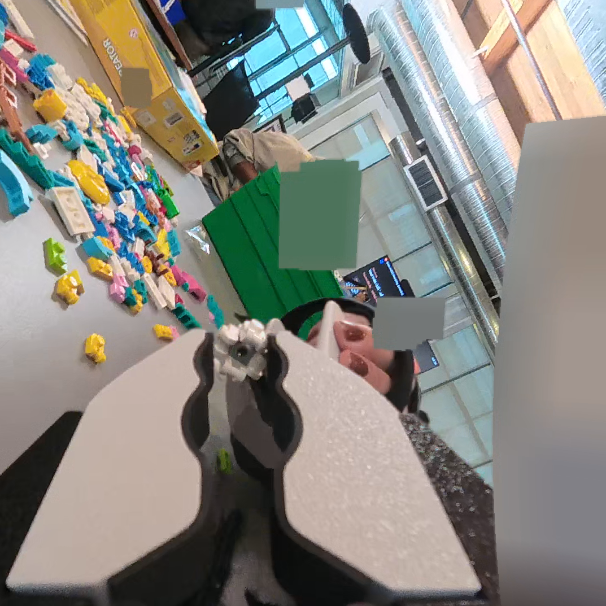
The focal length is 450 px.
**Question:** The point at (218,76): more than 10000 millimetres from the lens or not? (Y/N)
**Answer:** N

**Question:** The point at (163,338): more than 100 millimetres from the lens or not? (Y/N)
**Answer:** Y

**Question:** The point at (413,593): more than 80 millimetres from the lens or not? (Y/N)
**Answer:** N

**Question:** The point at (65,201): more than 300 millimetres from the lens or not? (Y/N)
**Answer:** N

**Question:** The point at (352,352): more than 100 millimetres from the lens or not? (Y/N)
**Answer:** Y

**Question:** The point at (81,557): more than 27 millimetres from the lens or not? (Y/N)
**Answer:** Y

